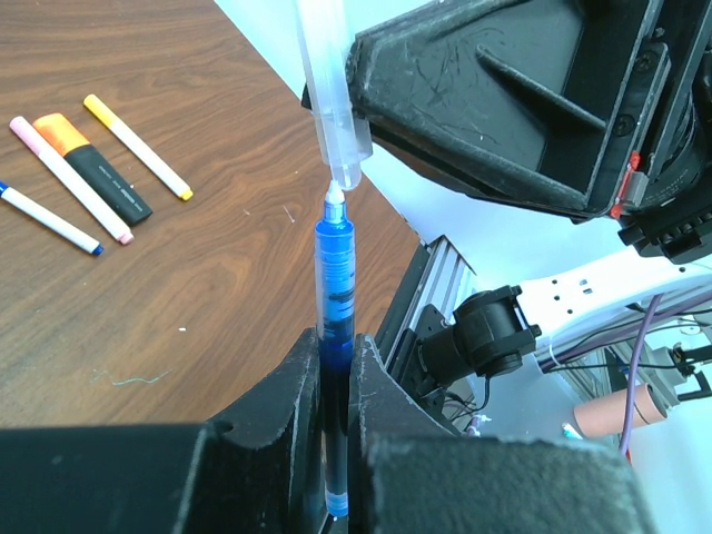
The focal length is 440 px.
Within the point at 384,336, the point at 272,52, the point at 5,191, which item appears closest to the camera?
the point at 5,191

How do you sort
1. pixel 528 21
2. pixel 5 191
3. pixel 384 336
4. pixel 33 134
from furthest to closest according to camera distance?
pixel 384 336 > pixel 33 134 > pixel 5 191 > pixel 528 21

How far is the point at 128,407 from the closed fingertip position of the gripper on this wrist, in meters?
0.223

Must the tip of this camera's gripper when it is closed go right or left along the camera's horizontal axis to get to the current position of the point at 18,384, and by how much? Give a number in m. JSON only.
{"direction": "left", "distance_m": 0.200}

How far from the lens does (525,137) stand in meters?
0.120

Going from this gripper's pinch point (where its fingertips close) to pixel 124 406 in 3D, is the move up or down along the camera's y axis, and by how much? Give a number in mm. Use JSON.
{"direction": "down", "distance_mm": 68}

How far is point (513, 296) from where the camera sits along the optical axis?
18.25 inches

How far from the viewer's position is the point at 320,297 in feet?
0.357

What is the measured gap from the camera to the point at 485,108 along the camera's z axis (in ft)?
0.349

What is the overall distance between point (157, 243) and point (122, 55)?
235 millimetres

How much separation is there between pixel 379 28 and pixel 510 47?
39 mm

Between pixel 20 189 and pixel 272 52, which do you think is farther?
pixel 272 52

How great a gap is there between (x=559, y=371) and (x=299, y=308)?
24.62 inches

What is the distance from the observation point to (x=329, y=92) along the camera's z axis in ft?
0.273

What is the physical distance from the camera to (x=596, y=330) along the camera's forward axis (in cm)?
75.0

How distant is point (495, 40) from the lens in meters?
0.103

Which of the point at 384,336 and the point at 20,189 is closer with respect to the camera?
the point at 20,189

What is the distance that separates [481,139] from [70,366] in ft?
0.979

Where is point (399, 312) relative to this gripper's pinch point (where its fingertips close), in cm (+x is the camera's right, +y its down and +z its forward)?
(5.8, 3.1, 43.8)

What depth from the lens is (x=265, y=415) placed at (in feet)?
0.267

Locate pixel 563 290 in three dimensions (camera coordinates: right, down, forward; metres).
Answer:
(0.208, 0.021, 0.448)

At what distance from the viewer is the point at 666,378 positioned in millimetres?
1254

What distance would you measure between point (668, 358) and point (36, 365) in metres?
1.484

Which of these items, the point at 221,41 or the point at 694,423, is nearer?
the point at 221,41

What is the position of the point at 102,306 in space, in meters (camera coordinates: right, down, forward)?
(-0.191, 0.026, 0.316)

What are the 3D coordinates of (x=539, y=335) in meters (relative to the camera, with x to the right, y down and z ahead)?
(0.181, 0.067, 0.444)

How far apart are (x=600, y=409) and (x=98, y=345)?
2.629 feet
